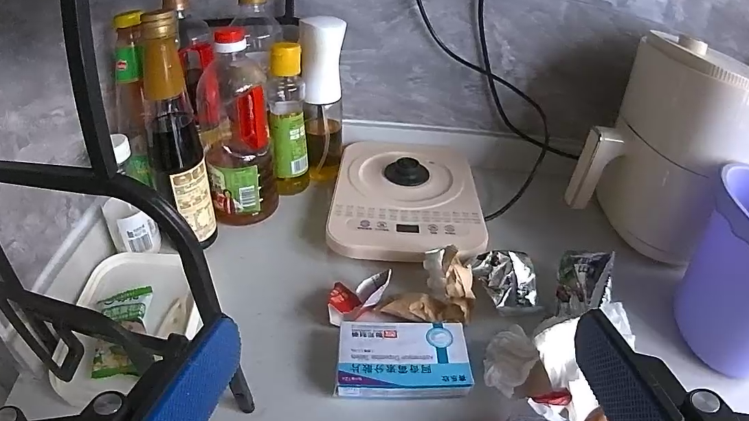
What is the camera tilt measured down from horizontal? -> 36 deg
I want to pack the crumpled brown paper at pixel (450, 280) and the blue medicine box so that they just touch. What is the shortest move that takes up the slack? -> 0.024m
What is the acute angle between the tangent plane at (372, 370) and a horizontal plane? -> 2 deg
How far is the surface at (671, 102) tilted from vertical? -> 1 deg
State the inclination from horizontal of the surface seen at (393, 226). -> 1 deg
